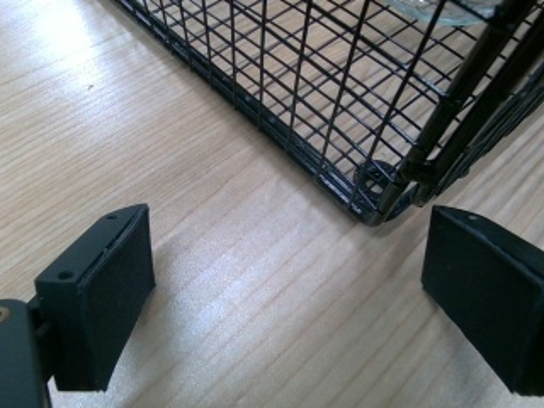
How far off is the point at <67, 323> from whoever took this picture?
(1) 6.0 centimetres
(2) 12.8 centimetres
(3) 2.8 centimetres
(1)
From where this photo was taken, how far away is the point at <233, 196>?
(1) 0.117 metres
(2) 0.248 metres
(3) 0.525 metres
(1)
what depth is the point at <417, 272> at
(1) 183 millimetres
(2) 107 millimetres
(2)
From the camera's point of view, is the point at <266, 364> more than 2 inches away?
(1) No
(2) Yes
(2)
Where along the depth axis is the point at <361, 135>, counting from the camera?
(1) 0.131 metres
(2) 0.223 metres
(1)
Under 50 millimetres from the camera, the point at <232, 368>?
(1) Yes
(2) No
(2)
